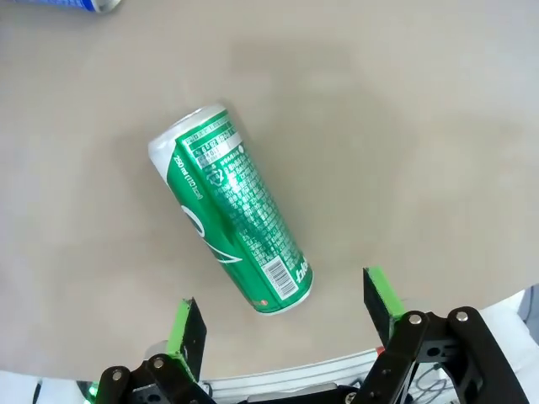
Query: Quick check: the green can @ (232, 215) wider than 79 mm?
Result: No.
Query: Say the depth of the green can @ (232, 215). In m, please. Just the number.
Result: 0.171
